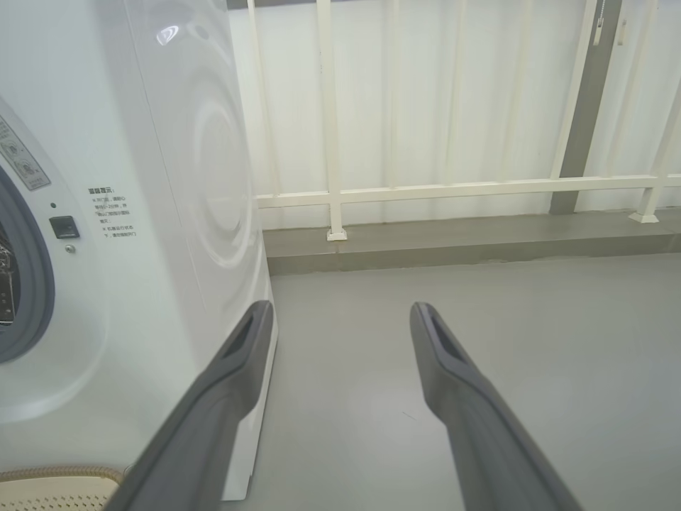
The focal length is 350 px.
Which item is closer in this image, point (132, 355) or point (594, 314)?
point (132, 355)

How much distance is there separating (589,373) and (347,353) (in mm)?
521

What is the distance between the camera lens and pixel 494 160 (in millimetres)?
1242

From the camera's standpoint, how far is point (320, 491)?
522mm

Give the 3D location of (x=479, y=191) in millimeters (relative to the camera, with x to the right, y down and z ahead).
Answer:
(480, -221, 1241)

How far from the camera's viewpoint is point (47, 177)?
0.999 feet

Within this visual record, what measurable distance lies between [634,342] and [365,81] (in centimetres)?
104.0

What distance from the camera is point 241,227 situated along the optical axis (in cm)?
59.8

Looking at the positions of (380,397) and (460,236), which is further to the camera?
(460,236)

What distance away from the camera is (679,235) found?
1.179 meters

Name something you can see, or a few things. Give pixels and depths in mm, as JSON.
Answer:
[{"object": "railing", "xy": [444, 187], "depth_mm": 1242}]

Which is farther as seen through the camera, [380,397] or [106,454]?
[380,397]

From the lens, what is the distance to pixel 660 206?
4.441ft

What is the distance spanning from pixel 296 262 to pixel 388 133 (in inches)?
21.20

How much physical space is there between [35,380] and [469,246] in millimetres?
1144

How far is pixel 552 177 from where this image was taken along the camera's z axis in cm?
123.9

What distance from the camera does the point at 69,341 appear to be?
1.236 feet

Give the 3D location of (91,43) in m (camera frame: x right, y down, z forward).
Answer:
(-0.181, -0.154, 0.252)
